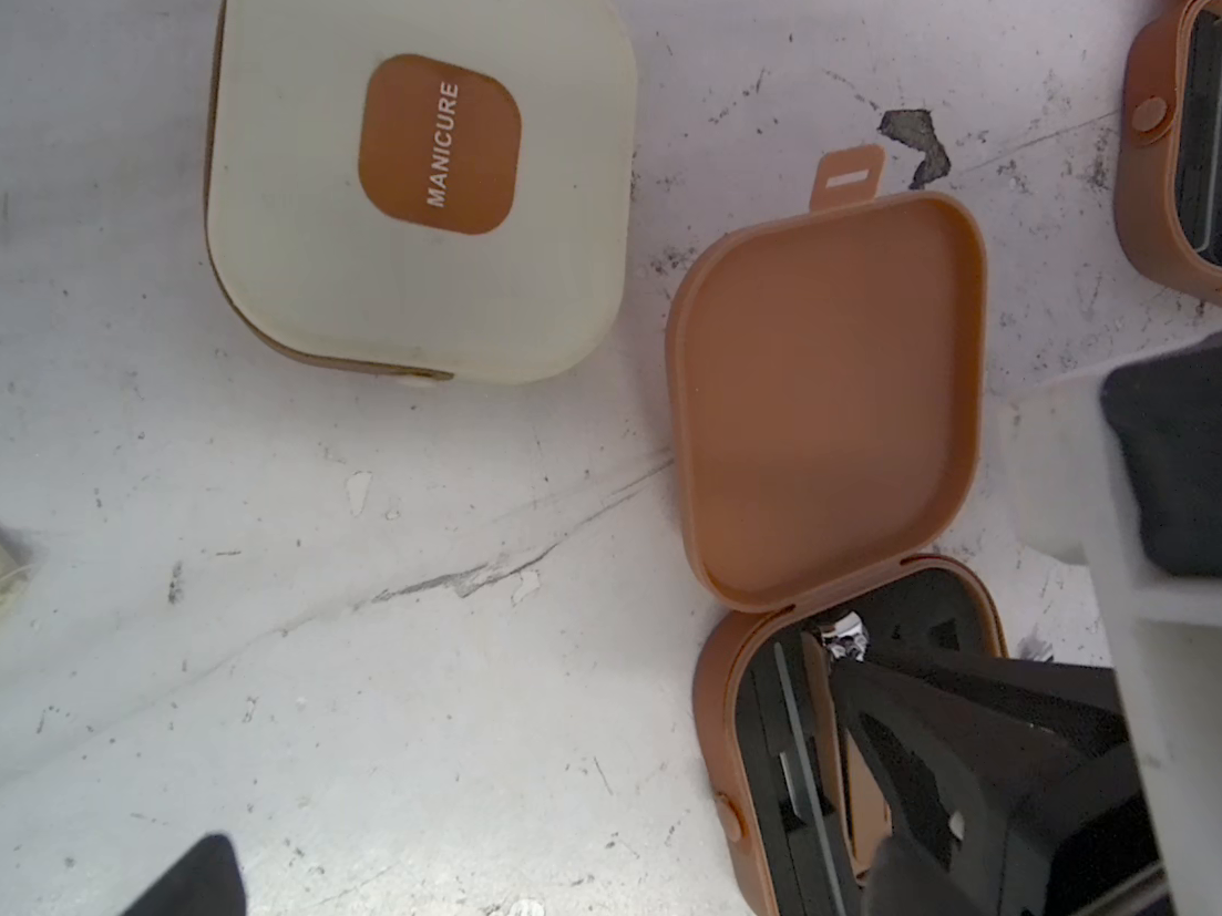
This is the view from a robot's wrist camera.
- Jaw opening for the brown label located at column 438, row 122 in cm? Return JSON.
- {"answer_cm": 4.0}
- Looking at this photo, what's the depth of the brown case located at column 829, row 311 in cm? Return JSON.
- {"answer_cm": 22.2}
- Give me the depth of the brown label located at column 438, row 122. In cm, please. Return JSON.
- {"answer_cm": 19.2}
